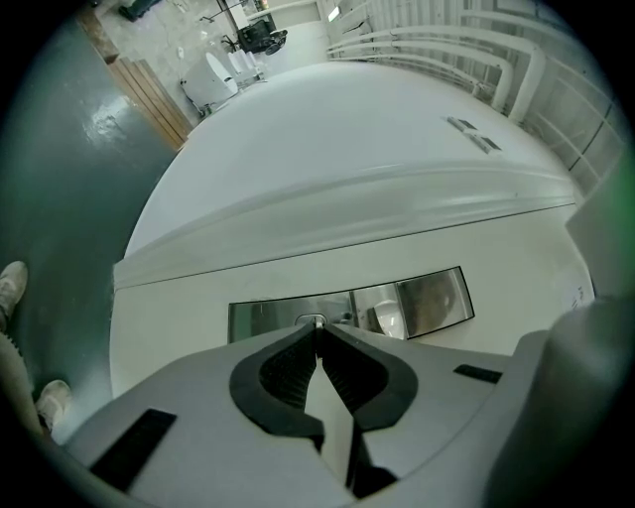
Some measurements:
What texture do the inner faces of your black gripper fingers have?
Fine ridges.
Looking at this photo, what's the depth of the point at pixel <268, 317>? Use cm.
17.7cm
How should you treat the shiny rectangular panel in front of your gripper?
Gently, to avoid scratching it.
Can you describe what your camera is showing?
A gripper with black fingers is in front of a large smooth white object with a shiny rectangular panel, with a person's shoes on a dark greenish floor to the left and white pipes in the background.
